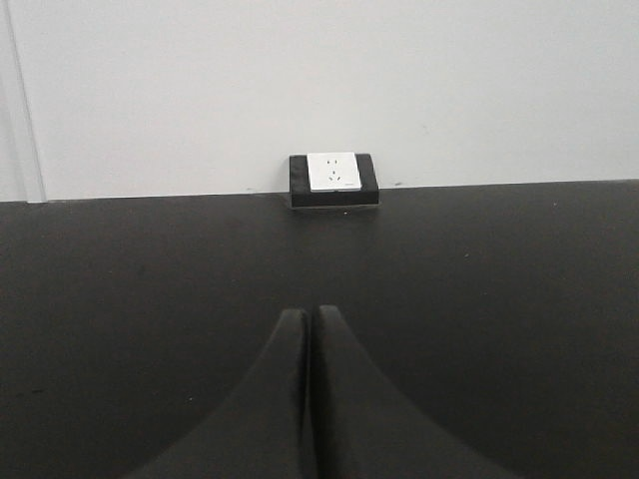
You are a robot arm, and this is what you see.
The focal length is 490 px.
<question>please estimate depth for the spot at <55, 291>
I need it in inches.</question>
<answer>21.5 in</answer>
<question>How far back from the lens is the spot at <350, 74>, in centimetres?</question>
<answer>83.7 cm</answer>
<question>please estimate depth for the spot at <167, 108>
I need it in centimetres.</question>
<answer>82.9 cm</answer>
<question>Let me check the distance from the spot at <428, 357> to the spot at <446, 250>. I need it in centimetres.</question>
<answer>24.0 cm</answer>
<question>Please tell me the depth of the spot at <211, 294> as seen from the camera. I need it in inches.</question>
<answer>21.1 in</answer>
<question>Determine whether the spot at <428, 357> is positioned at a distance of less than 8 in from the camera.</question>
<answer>No</answer>
